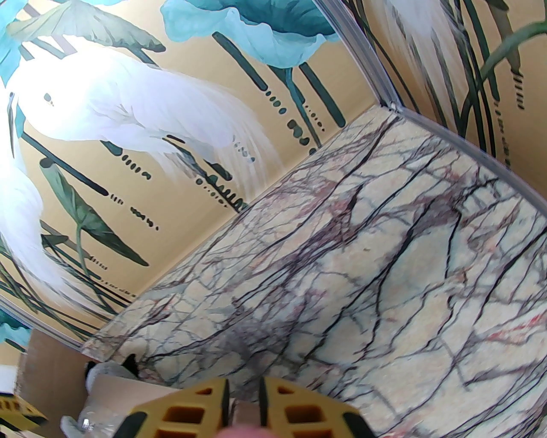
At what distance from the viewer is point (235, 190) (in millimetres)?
604

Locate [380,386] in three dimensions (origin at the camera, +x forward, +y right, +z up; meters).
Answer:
(0.231, 0.137, -0.168)

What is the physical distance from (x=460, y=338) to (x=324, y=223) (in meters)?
0.27

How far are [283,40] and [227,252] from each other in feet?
1.36

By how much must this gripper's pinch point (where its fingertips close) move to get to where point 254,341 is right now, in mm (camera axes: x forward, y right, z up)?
(288, 10, -119)

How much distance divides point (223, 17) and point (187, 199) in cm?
37.6

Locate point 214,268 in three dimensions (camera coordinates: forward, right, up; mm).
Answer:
(546, -61, -89)

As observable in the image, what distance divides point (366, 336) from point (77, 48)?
63.1 cm

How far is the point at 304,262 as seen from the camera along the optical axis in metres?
0.41

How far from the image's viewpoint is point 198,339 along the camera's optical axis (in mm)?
453

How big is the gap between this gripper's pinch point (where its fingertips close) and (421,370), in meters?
0.23

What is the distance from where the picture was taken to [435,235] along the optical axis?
28.4 cm

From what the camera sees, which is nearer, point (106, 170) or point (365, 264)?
point (365, 264)

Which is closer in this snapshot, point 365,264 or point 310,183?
point 365,264

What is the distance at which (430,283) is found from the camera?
0.26 meters

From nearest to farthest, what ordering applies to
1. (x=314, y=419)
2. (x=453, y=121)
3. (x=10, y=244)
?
(x=314, y=419) < (x=453, y=121) < (x=10, y=244)

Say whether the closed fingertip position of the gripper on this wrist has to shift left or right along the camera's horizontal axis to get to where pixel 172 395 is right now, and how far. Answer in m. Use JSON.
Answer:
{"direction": "left", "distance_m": 0.023}

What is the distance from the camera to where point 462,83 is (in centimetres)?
26.8

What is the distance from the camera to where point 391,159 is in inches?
15.73

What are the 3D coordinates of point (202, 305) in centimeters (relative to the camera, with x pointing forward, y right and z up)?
(50.2, -7.8, -15.1)

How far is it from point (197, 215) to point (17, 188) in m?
0.44

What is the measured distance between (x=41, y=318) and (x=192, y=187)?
28.42 inches

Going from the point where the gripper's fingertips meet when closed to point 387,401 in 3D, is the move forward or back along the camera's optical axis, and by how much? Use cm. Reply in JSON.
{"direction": "forward", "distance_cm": 12.4}

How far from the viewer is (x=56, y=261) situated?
2.031 feet

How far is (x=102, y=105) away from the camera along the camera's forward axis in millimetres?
449

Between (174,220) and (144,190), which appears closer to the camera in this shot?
(144,190)

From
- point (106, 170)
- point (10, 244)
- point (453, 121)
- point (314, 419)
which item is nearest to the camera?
point (314, 419)
